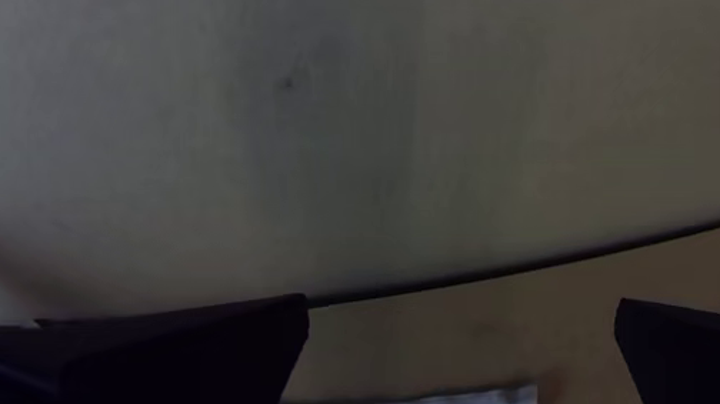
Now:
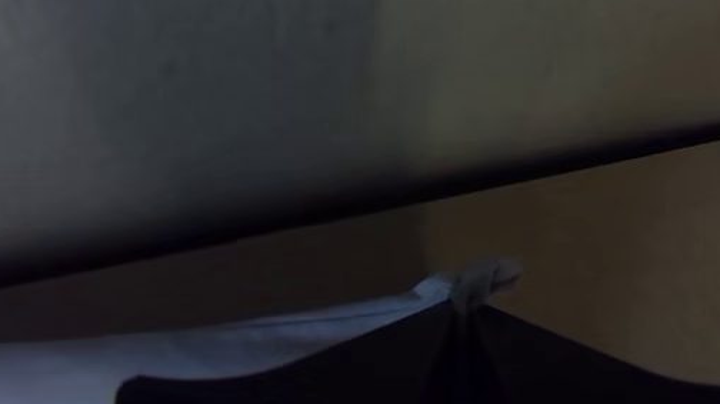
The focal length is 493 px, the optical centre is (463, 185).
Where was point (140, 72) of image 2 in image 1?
[366, 194]
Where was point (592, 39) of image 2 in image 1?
[592, 184]
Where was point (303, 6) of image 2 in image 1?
[454, 171]
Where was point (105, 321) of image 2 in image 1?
hidden
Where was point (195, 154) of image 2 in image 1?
[380, 241]
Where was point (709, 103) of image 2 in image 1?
[675, 214]
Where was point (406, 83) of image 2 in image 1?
[499, 208]
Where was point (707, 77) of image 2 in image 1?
[668, 198]
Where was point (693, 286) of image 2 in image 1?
hidden
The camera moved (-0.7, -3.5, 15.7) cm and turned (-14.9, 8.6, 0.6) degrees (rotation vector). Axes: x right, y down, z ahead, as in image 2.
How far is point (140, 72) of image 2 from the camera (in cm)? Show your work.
In image 1: (366, 194)
Lens distortion: too large to triangulate
Estimated depth ≈ 12.2 cm
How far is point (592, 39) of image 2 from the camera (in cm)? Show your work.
In image 1: (592, 184)
Lens distortion: too large to triangulate
Estimated depth ≈ 15.4 cm
